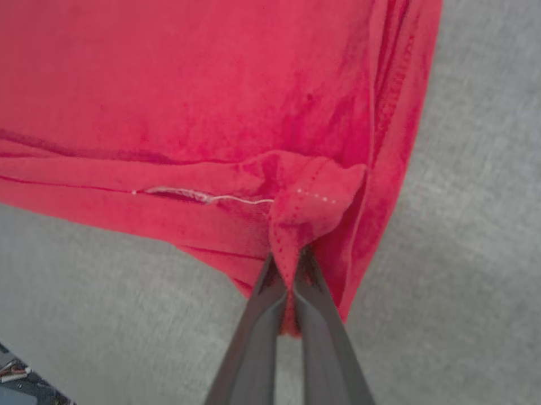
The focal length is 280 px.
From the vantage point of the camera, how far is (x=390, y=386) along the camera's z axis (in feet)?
0.326

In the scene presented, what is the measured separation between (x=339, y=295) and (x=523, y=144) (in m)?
0.080

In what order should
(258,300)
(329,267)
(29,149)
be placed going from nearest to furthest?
(258,300), (329,267), (29,149)

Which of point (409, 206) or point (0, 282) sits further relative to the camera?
point (0, 282)

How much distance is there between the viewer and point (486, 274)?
9.0 centimetres

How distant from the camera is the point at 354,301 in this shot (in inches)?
3.95

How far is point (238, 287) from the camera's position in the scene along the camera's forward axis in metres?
0.105

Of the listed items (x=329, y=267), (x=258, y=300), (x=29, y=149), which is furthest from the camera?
(x=29, y=149)

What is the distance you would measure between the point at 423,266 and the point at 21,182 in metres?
0.173

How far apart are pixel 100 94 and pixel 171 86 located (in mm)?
33

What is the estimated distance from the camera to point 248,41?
102mm

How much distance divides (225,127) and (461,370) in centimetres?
12.2

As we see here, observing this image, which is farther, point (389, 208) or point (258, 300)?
point (389, 208)

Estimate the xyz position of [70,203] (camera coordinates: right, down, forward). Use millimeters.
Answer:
(-87, 1, 123)

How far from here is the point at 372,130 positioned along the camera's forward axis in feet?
0.287

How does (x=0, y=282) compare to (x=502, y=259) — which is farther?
(x=0, y=282)

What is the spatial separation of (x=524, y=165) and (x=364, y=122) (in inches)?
2.19

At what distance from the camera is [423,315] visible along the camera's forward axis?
0.095 meters

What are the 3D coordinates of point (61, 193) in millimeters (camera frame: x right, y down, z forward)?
(-91, -4, 124)

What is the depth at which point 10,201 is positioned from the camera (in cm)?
13.5

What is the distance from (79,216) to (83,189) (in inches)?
0.49

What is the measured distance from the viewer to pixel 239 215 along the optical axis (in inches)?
3.98

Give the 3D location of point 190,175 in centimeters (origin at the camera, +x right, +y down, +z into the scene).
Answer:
(-2.9, -1.0, 10.4)
